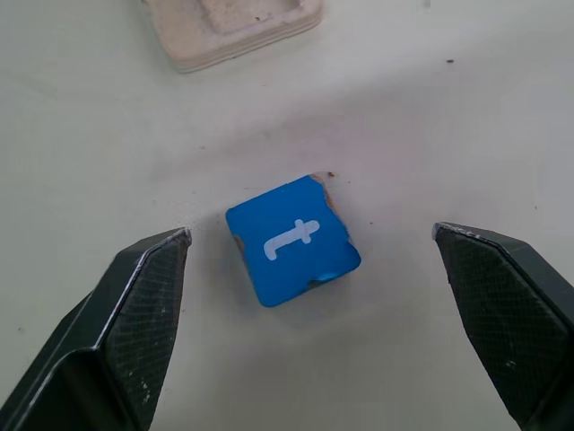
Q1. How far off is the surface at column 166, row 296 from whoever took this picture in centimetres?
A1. 8.1 centimetres.

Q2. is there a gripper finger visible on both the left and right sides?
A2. yes, both sides

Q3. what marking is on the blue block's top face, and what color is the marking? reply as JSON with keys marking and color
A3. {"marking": "letter f", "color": "white"}

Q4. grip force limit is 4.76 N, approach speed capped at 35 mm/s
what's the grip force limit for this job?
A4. 4.76 N

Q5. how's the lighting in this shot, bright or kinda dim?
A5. kinda dim, soft light

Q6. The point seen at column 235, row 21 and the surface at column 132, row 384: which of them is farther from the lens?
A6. The point seen at column 235, row 21.

